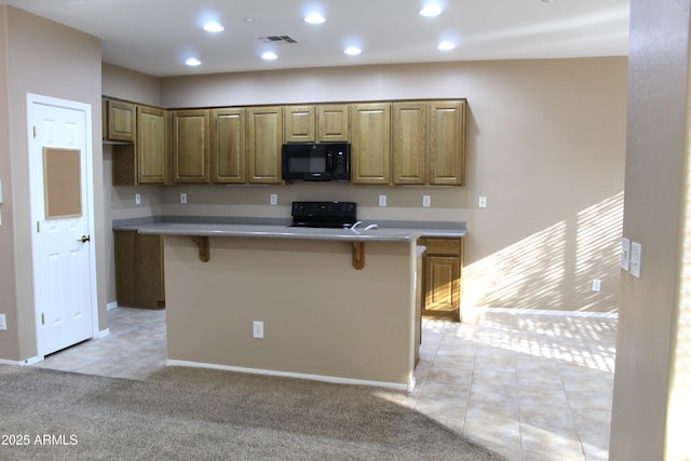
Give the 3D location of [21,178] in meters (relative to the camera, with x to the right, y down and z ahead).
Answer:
(-2.37, -0.38, 3.96)

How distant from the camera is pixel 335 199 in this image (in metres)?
6.05

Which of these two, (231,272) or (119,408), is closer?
(119,408)

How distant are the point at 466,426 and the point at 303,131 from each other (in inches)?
147

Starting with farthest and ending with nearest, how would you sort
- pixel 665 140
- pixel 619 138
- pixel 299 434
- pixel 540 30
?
pixel 619 138 > pixel 540 30 > pixel 299 434 > pixel 665 140

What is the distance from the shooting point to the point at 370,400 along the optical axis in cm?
337

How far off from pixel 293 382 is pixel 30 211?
7.70ft

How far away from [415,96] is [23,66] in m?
3.54

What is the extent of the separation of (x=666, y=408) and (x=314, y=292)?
2.43m

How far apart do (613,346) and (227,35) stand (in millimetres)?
4178

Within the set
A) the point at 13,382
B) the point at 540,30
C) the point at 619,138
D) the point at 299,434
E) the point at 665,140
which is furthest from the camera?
the point at 619,138

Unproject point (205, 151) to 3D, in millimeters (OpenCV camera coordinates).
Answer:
(-1594, -899, 6188)

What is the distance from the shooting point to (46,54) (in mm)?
4160

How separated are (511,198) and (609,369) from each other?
2137 mm

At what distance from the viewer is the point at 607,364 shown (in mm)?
4062

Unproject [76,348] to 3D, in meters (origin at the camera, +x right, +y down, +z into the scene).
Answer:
(-2.21, 0.96, 4.45)

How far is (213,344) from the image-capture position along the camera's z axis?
392 cm

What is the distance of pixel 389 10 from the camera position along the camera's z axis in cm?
390

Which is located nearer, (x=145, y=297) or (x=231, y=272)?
(x=231, y=272)

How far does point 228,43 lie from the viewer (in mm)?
4898

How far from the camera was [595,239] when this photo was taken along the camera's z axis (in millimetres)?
5438

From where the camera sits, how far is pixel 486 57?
5.41 m

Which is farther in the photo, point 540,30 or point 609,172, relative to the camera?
point 609,172
